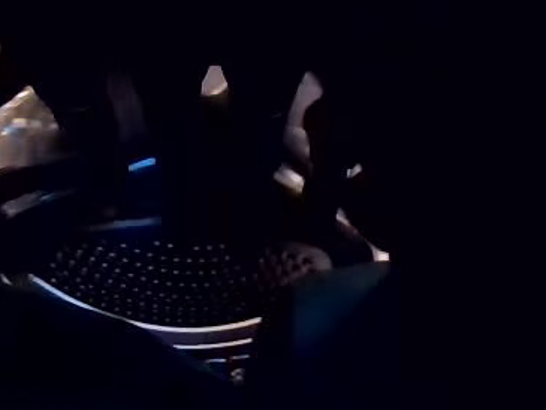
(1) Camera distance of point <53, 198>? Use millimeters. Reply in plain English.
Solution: Approximately 133 mm.
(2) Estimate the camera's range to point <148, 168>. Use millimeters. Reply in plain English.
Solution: Roughly 139 mm from the viewpoint.
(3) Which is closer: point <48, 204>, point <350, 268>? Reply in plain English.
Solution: Should be point <350, 268>.
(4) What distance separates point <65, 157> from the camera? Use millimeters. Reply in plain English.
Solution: About 131 mm.
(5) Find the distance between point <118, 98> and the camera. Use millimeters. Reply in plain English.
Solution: I'd say 118 mm.
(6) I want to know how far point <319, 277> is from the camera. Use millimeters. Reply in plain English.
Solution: Its depth is about 98 mm.
